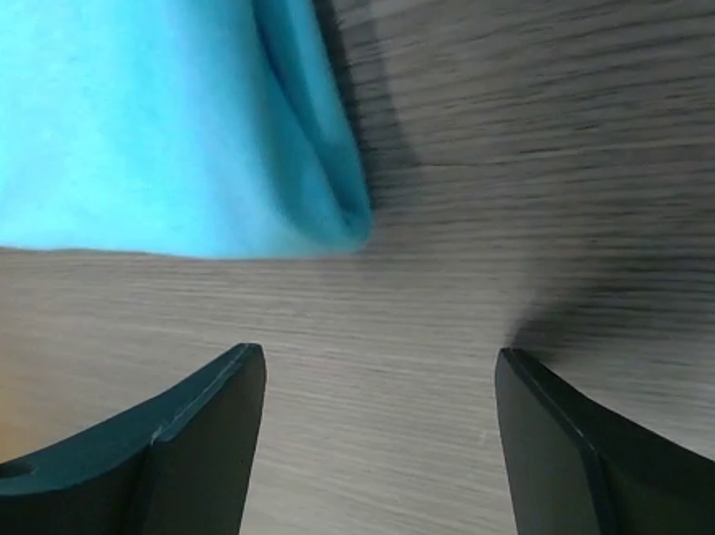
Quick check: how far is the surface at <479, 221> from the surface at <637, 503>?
79 millimetres
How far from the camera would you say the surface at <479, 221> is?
135 millimetres
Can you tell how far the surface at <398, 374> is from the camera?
178 millimetres
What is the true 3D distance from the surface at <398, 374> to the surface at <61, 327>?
176 millimetres
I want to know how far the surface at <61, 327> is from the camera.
283 millimetres
